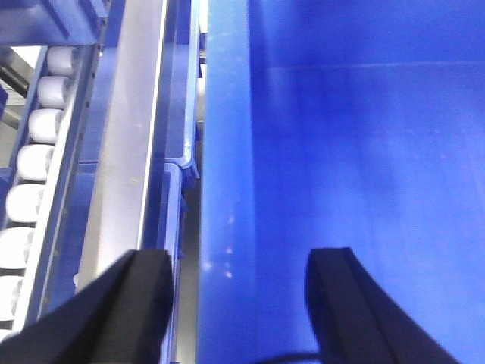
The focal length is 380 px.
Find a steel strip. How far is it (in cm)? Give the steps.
Position in the image: (129, 114)
Edge pixels: (103, 141), (151, 149)
Size in the image = sqrt((151 - 103)^2 + (149 - 141)^2) = 49 px
Actual size: about 3.6 cm
Depth = focal length * actual size / size in the image = 380 * 3.6 / 49 = 27.9 cm
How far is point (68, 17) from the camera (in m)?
0.34
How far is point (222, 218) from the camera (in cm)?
13.7
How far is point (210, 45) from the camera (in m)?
0.17
